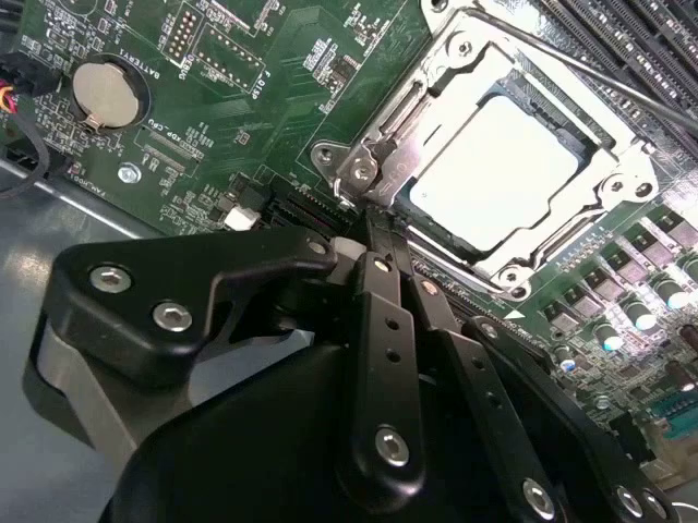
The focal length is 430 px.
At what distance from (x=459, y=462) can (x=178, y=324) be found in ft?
0.17

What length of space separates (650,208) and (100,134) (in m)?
0.19

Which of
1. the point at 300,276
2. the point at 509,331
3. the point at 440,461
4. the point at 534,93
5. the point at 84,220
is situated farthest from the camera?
the point at 509,331

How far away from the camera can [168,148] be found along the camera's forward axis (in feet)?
0.48

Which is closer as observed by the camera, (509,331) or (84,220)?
(84,220)

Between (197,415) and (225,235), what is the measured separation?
1.77 inches

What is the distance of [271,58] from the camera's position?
0.424ft

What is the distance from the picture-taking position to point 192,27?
0.13 meters

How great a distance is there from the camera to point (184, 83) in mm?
134

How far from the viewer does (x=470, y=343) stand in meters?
0.10

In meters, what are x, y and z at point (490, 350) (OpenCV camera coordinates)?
(0.037, 0.023, 0.111)

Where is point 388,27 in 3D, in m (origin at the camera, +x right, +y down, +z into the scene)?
(0.012, -0.067, 0.123)

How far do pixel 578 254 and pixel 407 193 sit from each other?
71mm

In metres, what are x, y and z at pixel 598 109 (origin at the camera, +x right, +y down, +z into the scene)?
(0.077, -0.046, 0.131)

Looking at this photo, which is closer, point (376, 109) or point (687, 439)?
point (376, 109)

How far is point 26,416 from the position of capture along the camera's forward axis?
0.24 m

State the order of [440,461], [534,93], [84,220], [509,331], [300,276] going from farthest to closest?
[509,331] > [84,220] > [534,93] > [300,276] > [440,461]

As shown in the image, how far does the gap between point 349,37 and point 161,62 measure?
5.8cm

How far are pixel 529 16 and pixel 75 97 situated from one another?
0.448 ft

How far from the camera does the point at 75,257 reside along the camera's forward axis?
0.234 ft

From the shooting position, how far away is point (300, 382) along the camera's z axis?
0.249ft

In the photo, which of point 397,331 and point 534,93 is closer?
point 397,331

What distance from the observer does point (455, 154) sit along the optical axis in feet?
0.44
